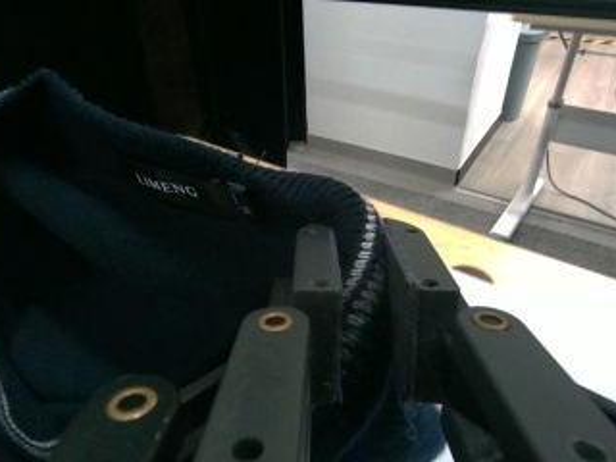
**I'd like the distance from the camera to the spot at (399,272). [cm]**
It's roughly 8.6cm from the lens.

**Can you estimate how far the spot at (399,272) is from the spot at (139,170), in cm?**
Close to 13.7cm.

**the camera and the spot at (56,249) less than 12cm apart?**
Nope

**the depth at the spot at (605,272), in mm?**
1318mm from the camera.

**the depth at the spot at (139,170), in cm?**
Depth: 18.2cm.

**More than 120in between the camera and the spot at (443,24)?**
Nope

